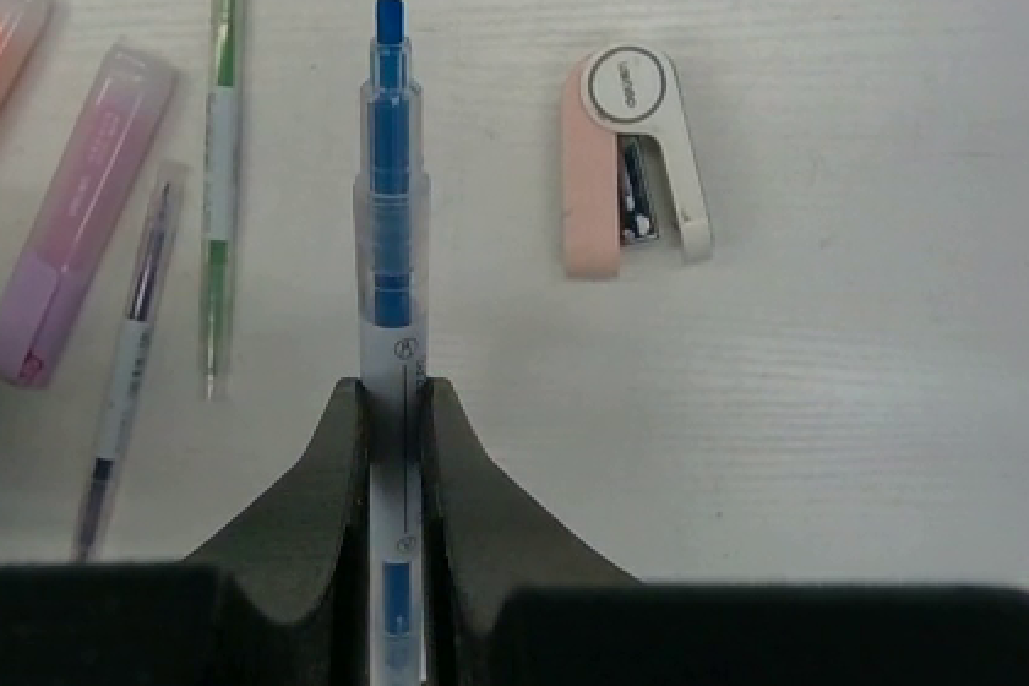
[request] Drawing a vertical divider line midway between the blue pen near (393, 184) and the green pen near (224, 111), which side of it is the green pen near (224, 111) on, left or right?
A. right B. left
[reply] B
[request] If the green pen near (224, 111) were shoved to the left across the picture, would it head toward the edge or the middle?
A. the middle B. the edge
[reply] B
